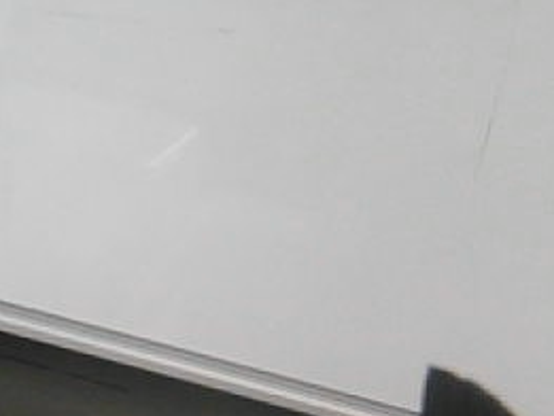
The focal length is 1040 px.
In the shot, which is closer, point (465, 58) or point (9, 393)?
point (465, 58)

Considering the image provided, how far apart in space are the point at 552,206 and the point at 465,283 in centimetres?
4.9

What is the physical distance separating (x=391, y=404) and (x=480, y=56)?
177mm

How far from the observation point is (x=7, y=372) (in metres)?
1.15

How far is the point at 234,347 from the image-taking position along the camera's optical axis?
491 millimetres

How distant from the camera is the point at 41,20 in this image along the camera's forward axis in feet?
1.37

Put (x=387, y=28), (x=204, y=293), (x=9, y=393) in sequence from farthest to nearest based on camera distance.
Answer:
(x=9, y=393) > (x=204, y=293) > (x=387, y=28)

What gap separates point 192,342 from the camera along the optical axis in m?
0.49

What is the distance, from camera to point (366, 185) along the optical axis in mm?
443

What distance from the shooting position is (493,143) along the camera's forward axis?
0.43 metres

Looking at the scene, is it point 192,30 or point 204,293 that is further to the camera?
point 204,293

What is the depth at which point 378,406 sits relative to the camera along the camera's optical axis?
0.50 metres

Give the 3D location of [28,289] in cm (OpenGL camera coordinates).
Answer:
(-11.7, -3.9, -48.6)

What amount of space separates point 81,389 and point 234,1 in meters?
0.82

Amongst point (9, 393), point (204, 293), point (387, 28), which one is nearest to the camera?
point (387, 28)

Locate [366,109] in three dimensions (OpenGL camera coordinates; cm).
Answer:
(3.5, 3.9, -42.5)

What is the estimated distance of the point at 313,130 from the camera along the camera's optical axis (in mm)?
432

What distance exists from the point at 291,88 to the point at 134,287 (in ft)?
0.41

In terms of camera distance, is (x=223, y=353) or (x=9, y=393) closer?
(x=223, y=353)

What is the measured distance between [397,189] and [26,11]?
16.9 centimetres

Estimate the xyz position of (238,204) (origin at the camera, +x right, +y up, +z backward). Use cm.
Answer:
(-1.6, 0.1, -45.3)

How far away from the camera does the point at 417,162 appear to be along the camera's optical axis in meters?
0.43

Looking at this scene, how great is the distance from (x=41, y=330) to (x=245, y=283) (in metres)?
0.10
